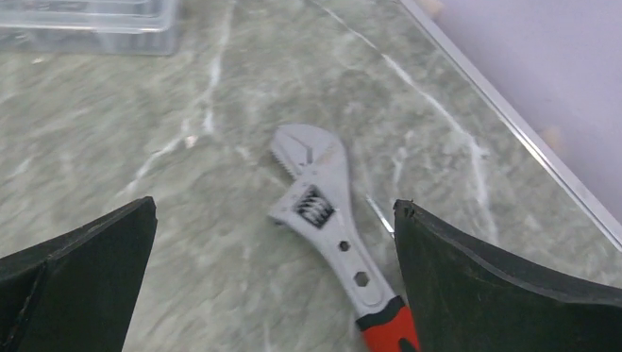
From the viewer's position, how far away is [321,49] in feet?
1.00

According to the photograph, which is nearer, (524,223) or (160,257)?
(160,257)

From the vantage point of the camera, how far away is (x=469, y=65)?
313 mm

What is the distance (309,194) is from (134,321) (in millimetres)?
121

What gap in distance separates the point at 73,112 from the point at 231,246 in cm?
14.6

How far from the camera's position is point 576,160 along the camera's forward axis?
1.012ft

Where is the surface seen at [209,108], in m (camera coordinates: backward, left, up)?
(-0.279, 0.071, 0.047)

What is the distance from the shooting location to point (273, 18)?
0.31 m

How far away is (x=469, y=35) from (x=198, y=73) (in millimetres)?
218

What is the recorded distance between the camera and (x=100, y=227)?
10.9 cm

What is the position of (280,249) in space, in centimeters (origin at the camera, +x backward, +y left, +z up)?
(-24.7, 1.9, -4.4)

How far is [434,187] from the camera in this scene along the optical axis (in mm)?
272

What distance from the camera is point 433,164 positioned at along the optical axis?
0.913ft

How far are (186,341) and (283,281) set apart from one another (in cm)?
6.2

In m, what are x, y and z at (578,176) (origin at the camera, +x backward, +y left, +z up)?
(-0.312, -0.196, 0.000)

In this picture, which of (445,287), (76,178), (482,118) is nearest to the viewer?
(445,287)

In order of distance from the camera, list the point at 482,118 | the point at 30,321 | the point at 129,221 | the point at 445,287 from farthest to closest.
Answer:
the point at 482,118
the point at 129,221
the point at 445,287
the point at 30,321

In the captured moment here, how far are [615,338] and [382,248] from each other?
20.3cm

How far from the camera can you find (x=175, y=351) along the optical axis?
221 mm

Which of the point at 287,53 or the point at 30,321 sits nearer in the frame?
the point at 30,321

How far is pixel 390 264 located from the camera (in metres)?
0.25

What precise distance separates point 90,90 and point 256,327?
0.20 meters

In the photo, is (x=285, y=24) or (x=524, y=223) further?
(x=285, y=24)
